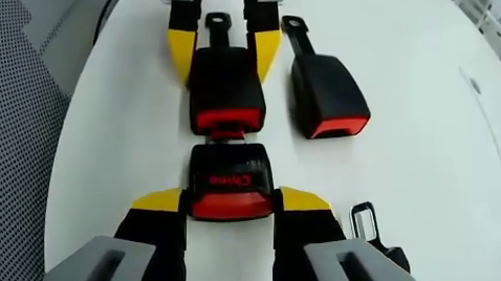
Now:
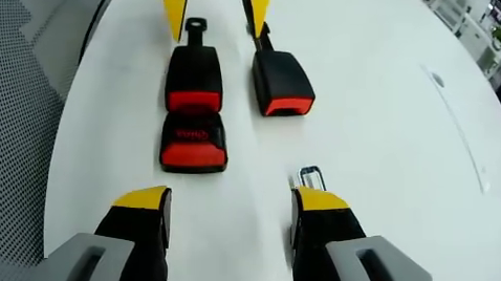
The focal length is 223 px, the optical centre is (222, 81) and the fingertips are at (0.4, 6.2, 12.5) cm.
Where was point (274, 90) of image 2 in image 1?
[324, 109]
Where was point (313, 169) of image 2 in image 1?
[366, 206]
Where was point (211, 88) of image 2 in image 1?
[245, 104]
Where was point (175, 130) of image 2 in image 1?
[208, 177]
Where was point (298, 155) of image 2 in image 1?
[350, 186]
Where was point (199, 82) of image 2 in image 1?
[230, 95]
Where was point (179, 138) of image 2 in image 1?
[214, 186]
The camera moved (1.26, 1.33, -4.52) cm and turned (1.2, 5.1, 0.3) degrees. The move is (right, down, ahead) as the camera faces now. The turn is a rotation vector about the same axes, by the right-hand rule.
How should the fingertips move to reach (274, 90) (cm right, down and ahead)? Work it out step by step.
Match in image 1: (324, 109)
Lens distortion: too large to triangulate
Depth ≈ 19.4 cm
Right of the camera = (x - centre x) * depth / focal length = (274 - 222) * 19.4 / 223 = 4.5 cm
Down from the camera = (y - centre y) * depth / focal length = (90 - 81) * 19.4 / 223 = 0.8 cm
Offset = (right, down, depth) - fingertips = (4.5, 0.8, 19.4) - (0.4, 6.2, 12.5) = (4.1, -5.4, 6.9) cm
Between the fingers? no
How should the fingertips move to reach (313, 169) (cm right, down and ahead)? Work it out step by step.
Match in image 1: (366, 206)
Lens distortion: too large to triangulate
Depth ≈ 17.3 cm
Right of the camera ≈ 8.1 cm
Down from the camera ≈ 7.7 cm
Offset = (right, down, depth) - fingertips = (8.1, 7.7, 17.3) - (0.4, 6.2, 12.5) = (7.7, 1.5, 4.8) cm
Between the fingers? no
